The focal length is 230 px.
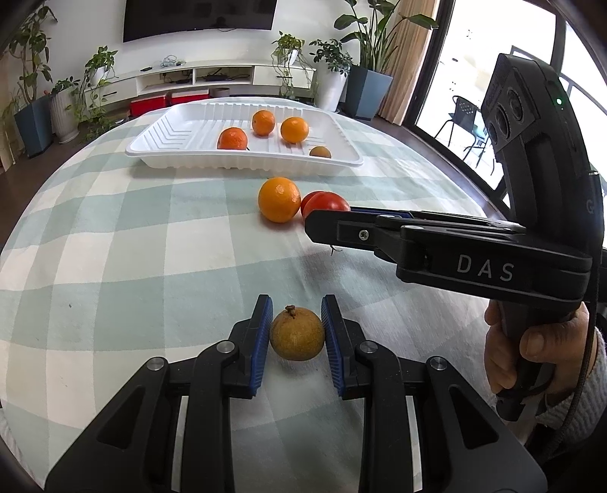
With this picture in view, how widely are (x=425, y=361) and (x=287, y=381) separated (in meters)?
0.098

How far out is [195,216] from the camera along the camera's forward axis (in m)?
0.188

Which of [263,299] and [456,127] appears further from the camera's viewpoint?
[456,127]

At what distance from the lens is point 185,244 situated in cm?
16.7

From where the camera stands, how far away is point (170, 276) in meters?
0.146

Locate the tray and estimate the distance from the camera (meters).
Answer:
(242,161), 0.234 meters

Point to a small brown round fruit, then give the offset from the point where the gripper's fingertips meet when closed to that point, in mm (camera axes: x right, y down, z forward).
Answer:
(297, 334), offset (1, 5, -33)

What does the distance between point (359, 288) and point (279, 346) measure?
8.9 centimetres

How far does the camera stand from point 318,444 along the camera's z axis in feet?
0.298

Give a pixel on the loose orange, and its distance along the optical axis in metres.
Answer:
(279,199), 0.181 metres

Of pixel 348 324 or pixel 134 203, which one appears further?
pixel 134 203

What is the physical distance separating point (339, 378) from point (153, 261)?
0.489 ft

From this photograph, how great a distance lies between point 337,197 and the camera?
0.622 ft

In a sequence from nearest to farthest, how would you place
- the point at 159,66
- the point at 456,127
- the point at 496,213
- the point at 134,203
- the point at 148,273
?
the point at 148,273 → the point at 134,203 → the point at 159,66 → the point at 496,213 → the point at 456,127

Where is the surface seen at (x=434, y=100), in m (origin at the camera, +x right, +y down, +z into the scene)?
(1.658, -1.709, 2.061)

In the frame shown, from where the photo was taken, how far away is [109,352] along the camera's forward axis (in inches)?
3.88

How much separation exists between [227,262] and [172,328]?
6.2 centimetres

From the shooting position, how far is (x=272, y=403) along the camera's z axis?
0.345 feet

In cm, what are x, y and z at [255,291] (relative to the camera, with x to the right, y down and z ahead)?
(-2.7, 3.2, 15.3)

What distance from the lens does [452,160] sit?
1945mm
